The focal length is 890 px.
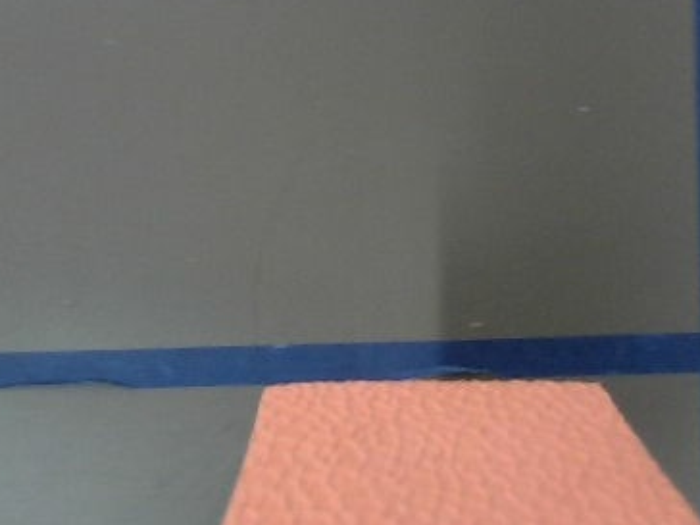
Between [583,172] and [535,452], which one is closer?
[535,452]

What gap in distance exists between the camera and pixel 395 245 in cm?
21.2

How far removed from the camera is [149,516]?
22.2 centimetres

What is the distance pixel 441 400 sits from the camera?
158 millimetres

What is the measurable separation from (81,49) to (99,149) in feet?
0.08

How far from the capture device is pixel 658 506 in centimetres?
12.5

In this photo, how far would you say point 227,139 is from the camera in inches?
8.31

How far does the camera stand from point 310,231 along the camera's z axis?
21.3cm

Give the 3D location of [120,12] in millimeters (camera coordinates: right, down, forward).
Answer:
(-54, -58, 209)

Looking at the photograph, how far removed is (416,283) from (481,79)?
5.0cm

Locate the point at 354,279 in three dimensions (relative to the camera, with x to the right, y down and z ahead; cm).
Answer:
(0.1, 0.4, 21.3)

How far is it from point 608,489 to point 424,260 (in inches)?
3.60

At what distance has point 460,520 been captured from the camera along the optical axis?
12.0cm

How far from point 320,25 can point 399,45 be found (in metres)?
0.02

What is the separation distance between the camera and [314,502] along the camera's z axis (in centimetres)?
12.3

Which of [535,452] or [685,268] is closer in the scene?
[535,452]

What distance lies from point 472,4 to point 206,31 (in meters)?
0.06

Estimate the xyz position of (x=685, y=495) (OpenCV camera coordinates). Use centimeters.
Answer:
(8.1, 5.6, 21.4)

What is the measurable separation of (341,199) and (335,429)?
0.08 meters

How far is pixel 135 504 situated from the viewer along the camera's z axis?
222 mm

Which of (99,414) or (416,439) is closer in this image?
(416,439)
